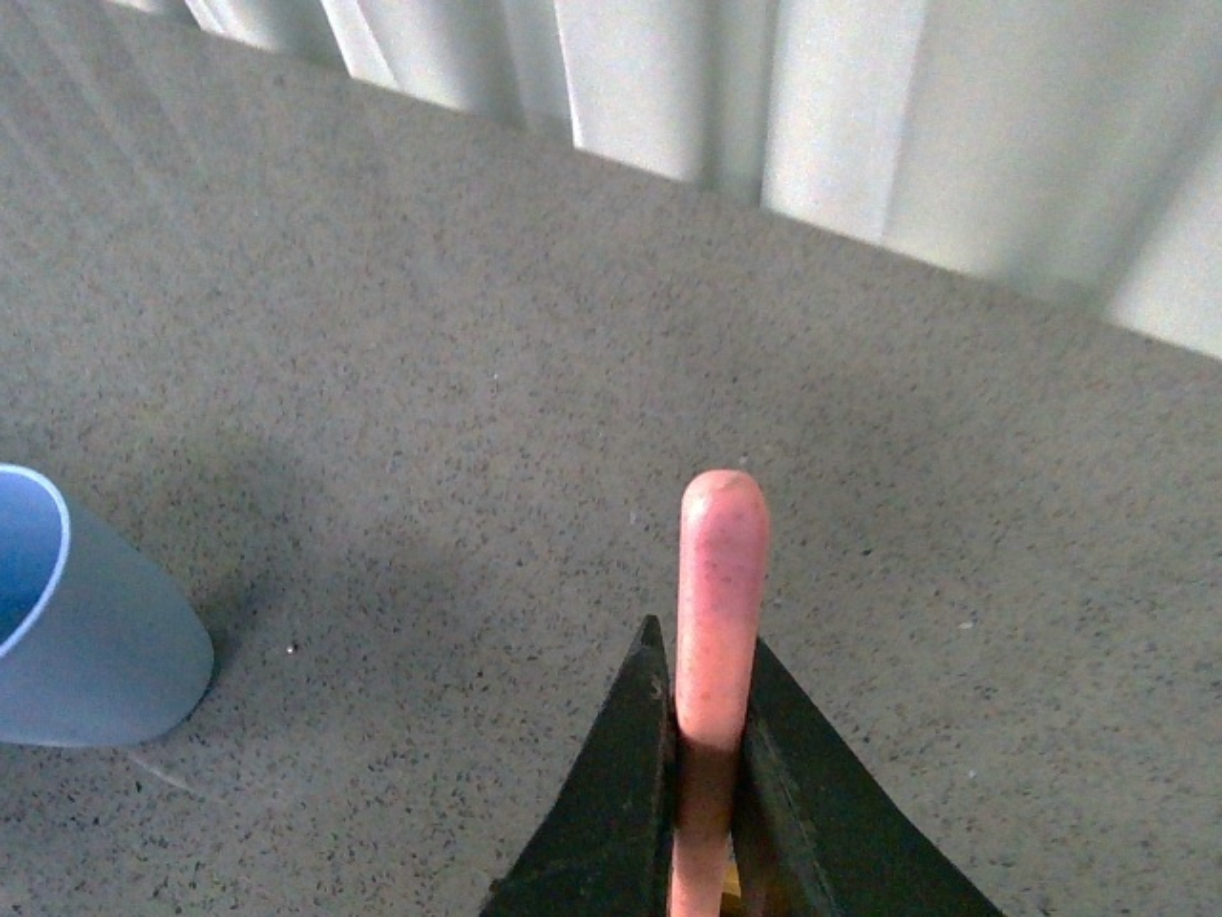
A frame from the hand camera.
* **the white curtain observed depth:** 34 cm
